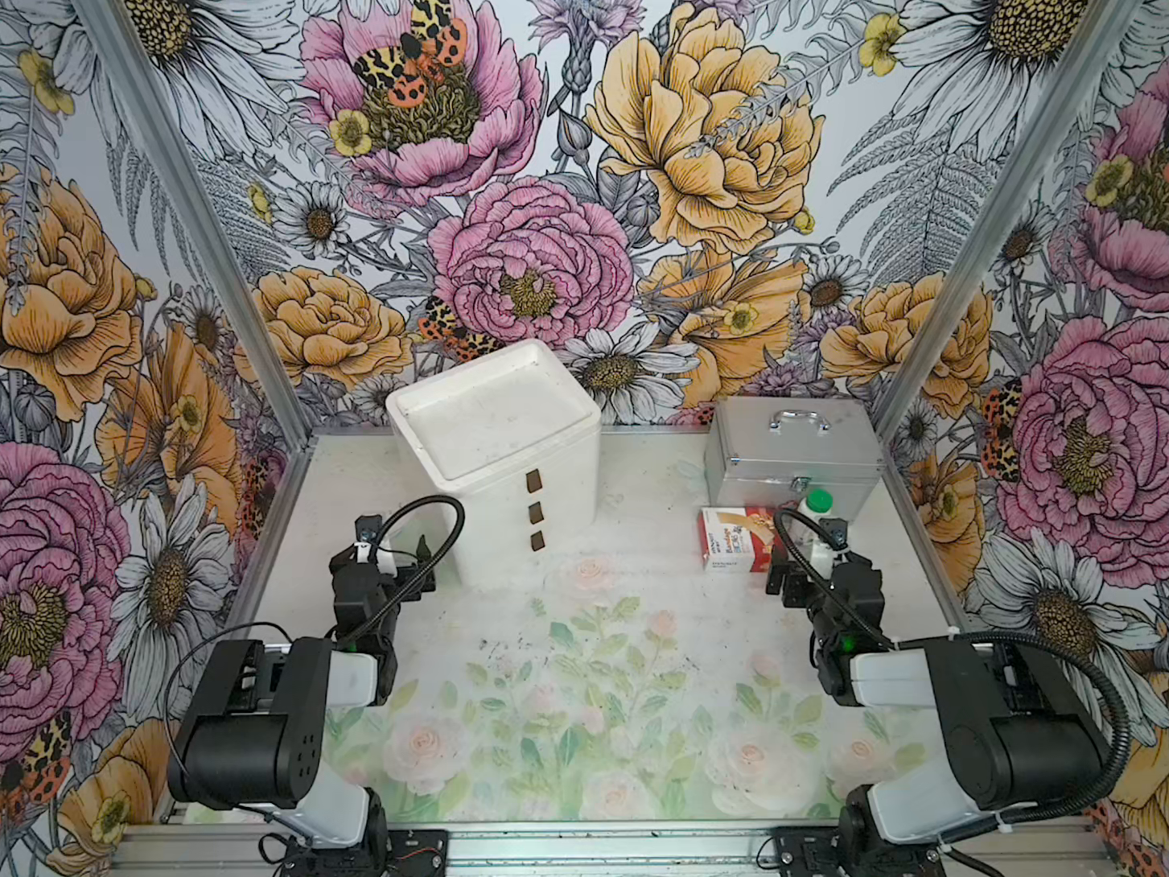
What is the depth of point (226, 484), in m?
1.028
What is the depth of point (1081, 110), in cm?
79.5
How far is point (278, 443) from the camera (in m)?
1.216
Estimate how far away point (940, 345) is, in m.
1.088
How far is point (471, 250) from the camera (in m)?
0.984
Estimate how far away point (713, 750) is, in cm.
84.8
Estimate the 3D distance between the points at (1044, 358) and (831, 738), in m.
0.611
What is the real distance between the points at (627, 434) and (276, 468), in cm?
70.9
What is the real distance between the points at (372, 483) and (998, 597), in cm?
108.3
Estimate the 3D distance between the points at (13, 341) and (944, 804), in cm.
99.9
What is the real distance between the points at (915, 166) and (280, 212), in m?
0.948
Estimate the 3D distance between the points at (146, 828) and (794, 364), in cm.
126.4
